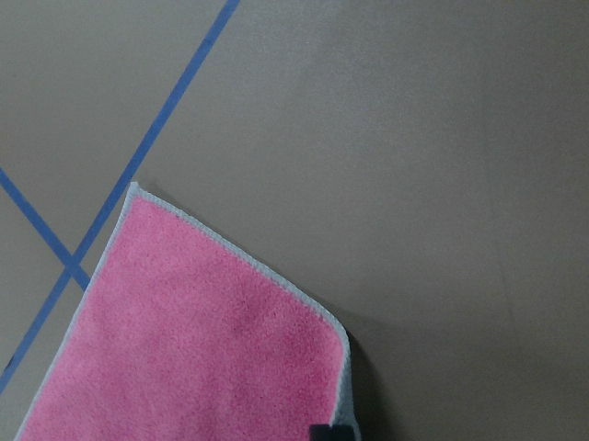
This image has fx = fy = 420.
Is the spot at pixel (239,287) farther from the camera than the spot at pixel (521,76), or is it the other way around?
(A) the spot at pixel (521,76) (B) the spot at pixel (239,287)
B

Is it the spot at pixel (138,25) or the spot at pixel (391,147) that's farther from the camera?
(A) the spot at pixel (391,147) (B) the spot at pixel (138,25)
B

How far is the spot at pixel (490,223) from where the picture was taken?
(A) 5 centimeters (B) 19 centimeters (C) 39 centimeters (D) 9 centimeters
B

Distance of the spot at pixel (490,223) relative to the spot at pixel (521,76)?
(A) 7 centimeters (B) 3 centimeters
A

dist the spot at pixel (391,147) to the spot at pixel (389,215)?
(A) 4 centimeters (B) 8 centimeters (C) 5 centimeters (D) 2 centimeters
A

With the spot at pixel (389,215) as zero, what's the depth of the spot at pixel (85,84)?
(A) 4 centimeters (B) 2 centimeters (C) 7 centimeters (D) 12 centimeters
D

